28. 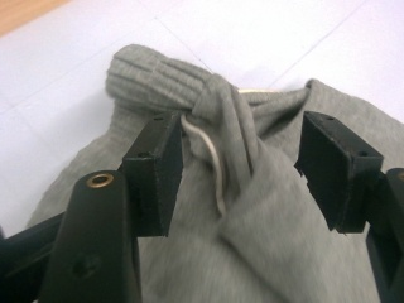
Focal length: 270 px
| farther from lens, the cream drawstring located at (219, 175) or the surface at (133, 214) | cream drawstring located at (219, 175) |
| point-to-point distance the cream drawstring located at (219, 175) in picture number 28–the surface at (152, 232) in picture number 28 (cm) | 8.6 |
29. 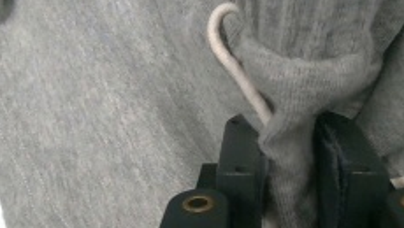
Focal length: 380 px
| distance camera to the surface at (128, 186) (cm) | 13.6 |
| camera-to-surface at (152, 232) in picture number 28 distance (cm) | 8.3 |
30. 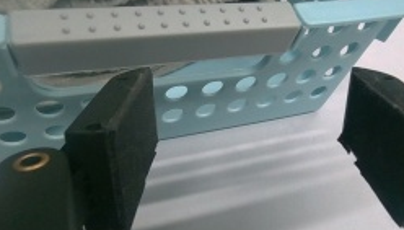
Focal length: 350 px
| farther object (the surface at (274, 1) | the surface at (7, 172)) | surface at (274, 1) |
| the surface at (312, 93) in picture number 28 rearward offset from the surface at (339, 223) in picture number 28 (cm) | 10.6 |
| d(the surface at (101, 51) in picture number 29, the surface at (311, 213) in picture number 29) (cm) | 11.7 |
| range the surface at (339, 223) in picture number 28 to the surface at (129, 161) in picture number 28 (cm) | 6.5 |
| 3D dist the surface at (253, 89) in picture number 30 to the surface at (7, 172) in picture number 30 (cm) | 10.3 |
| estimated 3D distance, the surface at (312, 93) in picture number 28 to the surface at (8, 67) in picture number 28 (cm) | 21.0 |
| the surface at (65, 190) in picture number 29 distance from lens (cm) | 15.2 |
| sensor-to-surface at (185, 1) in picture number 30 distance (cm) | 17.8 |
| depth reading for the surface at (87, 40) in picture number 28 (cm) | 20.9 |
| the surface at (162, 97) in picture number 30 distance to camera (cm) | 13.9 |
